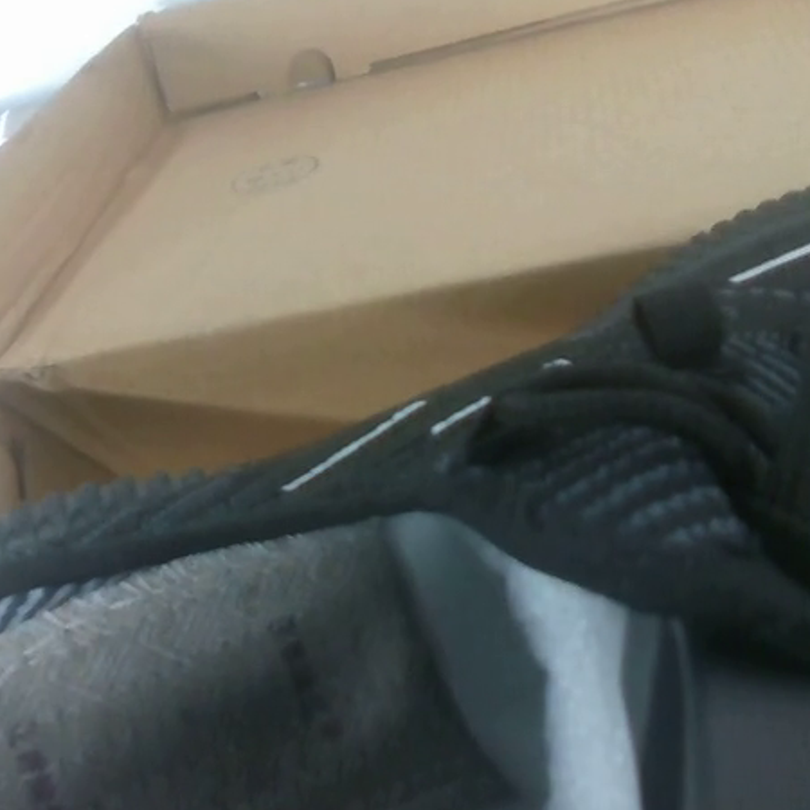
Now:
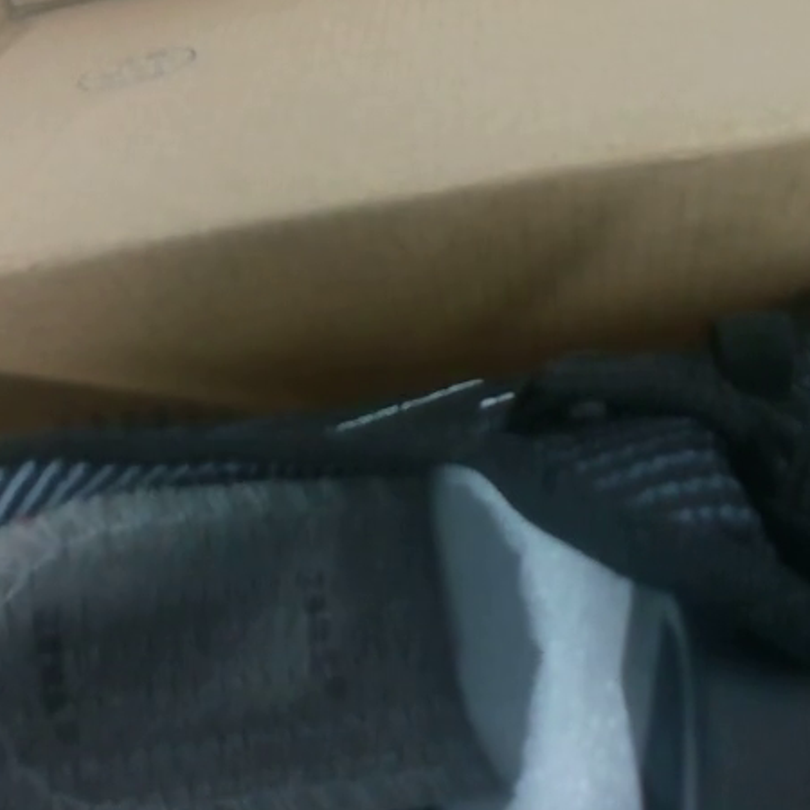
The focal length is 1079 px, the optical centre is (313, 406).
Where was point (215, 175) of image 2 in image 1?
[339, 264]
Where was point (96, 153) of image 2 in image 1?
[251, 245]
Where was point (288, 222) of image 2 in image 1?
[391, 299]
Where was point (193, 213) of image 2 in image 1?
[325, 293]
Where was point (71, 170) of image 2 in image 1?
[235, 258]
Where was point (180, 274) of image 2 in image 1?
[316, 335]
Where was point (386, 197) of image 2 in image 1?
[458, 282]
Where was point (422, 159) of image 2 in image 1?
[484, 254]
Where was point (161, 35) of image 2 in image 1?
[290, 142]
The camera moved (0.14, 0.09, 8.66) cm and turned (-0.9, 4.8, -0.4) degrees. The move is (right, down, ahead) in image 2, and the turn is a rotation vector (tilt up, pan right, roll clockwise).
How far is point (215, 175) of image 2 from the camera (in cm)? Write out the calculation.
Same point in image 1: (339, 264)
Lens distortion: small
With the camera's turn undone = (339, 264) rotated by (0.9, -4.8, 0.4) degrees = (250, 246)
Shift in y = 246 - 175 = 71 px
Pixels from centre = 246 - 406 = -160 px
Depth = (focal length * move down - pixels from centre * move ahead) / shift = (1079 * 0.09 - (-160) * 8.66) / 71 = (97.11 - (-1385.6)) / 71 = 1482.71 / 71 = 20.9 cm
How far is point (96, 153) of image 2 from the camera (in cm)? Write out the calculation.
Same point in image 1: (251, 245)
Lens distortion: small
With the camera's turn undone = (251, 245) rotated by (0.9, -4.8, 0.4) degrees = (161, 225)
Shift in y = 225 - 153 = 72 px
Pixels from centre = 225 - 406 = -181 px
Depth = (focal length * move down - pixels from centre * move ahead) / shift = (1079 * 0.09 - (-181) * 8.66) / 72 = (97.11 - (-1567.46)) / 72 = 1664.57 / 72 = 23.1 cm
